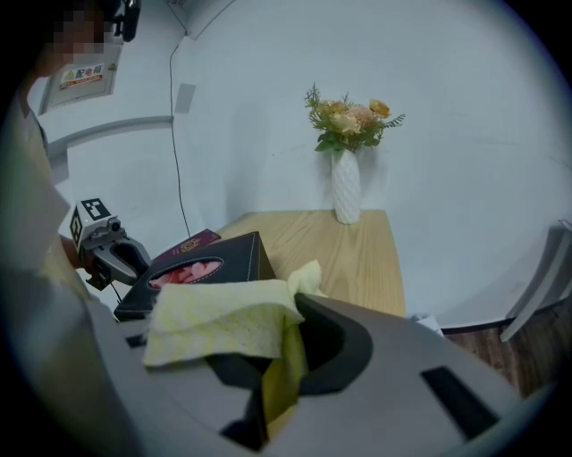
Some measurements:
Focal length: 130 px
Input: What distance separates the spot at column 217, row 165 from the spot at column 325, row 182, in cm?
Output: It's about 59.4 cm.
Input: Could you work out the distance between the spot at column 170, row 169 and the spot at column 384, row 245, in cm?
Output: My estimate is 108.6 cm.
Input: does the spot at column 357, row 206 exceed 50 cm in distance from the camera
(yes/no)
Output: No.
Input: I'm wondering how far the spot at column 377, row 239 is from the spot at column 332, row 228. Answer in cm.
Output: Straight line: 12.2 cm.
